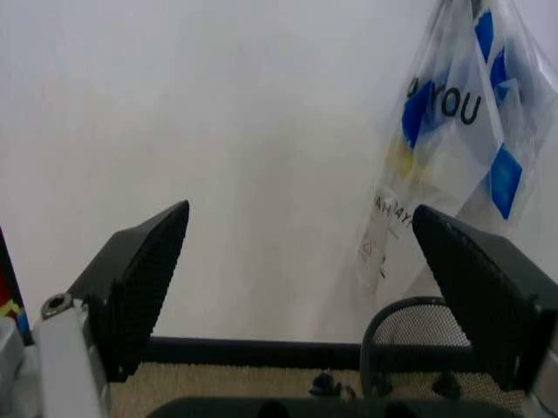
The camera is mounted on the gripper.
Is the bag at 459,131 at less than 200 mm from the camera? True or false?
false
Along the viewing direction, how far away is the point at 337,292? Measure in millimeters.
569 mm
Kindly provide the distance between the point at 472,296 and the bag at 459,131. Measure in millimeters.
392 mm
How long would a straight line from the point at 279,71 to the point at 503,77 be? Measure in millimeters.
320 mm
